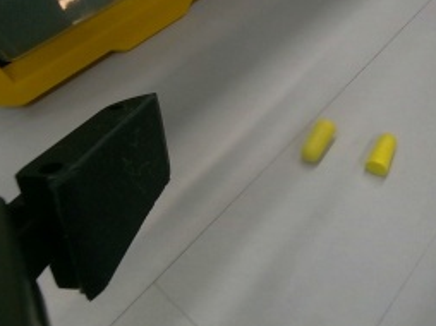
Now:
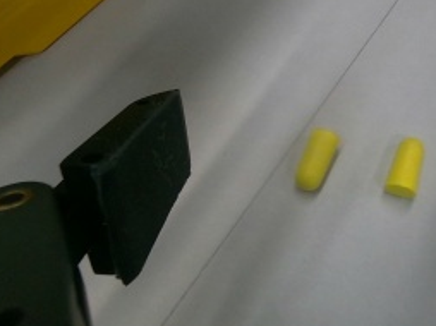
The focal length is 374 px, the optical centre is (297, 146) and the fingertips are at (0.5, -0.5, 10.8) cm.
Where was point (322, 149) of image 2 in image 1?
[323, 132]
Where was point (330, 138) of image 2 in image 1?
[329, 126]
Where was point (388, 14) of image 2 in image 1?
[381, 51]
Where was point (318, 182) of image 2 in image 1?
[318, 156]
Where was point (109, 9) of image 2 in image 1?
[179, 27]
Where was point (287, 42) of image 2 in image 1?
[304, 62]
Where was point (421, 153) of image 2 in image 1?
[394, 144]
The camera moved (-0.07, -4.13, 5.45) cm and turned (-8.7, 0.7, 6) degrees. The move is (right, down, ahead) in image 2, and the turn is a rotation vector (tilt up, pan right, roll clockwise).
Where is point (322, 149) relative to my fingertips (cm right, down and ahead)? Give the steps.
In image 1: (323, 132)
Lens distortion: small
With the camera's turn undone = (323, 132) rotated by (8.7, -0.7, -6) degrees = (314, 72)
Parallax in y = 72 - 149 = -77 px
Pixels from centre = 72 - 146 = -74 px
Depth = (focal length * move down - pixels from centre * move ahead) / parallax = (374 * (-4.13) - (-74) * 5.45) / (-77) = (-1544.62 - (-403.3)) / (-77) = -1141.32 / (-77) = 14.8 cm
Right of the camera = (x - centre x) * depth / focal length = (322 - 297) * 14.8 / 374 = 1.0 cm
Down from the camera = (y - centre y) * depth / focal length = (149 - 146) * 14.8 / 374 = 0.1 cm
From the fingertips = (right, down, depth) - fingertips = (1.0, 0.1, 14.8) - (0.5, -0.5, 10.8) = (0.5, 0.6, 4.0) cm
Between the fingers? no
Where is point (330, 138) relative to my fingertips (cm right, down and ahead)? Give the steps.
In image 1: (329, 126)
Lens distortion: small
With the camera's turn undone = (329, 126) rotated by (8.7, -0.7, -6) degrees = (320, 65)
Parallax in y = 65 - 138 = -73 px
Pixels from centre = 65 - 146 = -81 px
Depth = (focal length * move down - pixels from centre * move ahead) / parallax = (374 * (-4.13) - (-81) * 5.45) / (-73) = (-1544.62 - (-441.45)) / (-73) = -1103.17 / (-73) = 15.1 cm
Right of the camera = (x - centre x) * depth / focal length = (330 - 297) * 15.1 / 374 = 1.3 cm
Down from the camera = (y - centre y) * depth / focal length = (138 - 146) * 15.1 / 374 = -0.3 cm
From the fingertips = (right, down, depth) - fingertips = (1.3, -0.3, 15.1) - (0.5, -0.5, 10.8) = (0.8, 0.2, 4.3) cm
Between the fingers? no
